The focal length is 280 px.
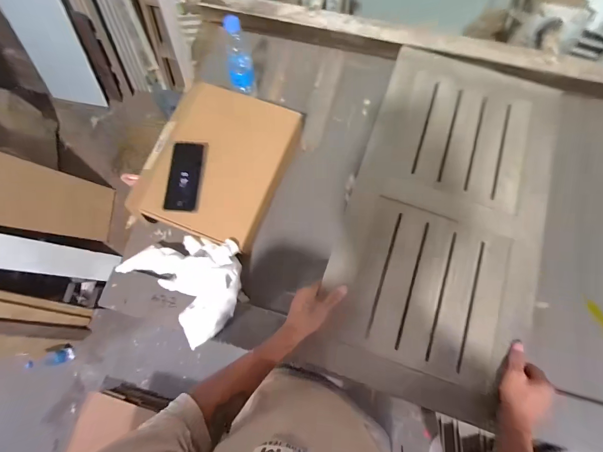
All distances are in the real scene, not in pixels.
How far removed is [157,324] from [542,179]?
1.611 metres

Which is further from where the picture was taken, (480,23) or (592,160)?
(480,23)

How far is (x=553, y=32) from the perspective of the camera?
78.2 cm

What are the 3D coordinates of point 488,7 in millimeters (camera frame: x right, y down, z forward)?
(699, -816, 1045)

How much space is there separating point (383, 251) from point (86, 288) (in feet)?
4.636

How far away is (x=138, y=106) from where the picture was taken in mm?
1708

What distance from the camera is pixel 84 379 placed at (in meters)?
1.352

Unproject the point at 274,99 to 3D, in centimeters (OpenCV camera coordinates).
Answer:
(-7.6, -35.3, 78.3)

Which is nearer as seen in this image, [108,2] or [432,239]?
[432,239]

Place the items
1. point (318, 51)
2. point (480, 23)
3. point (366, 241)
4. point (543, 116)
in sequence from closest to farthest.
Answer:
point (366, 241) < point (543, 116) < point (318, 51) < point (480, 23)

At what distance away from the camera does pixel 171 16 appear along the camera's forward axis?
1201mm

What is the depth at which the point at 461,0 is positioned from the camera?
1.061m

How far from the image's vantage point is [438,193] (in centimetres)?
59.6

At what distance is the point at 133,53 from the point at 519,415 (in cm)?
212.4

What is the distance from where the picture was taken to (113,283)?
0.643 m

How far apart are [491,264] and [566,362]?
0.305 m

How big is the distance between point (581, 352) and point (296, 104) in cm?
92.9

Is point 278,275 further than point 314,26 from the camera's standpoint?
No

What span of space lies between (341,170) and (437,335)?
1.399 feet

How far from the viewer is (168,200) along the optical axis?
0.626 m

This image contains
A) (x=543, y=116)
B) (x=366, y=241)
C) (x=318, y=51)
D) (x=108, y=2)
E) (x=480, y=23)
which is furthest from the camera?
(x=108, y=2)

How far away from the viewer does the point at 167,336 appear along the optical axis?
4.664 ft

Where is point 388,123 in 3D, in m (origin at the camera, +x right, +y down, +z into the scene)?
(0.203, -0.239, 0.652)
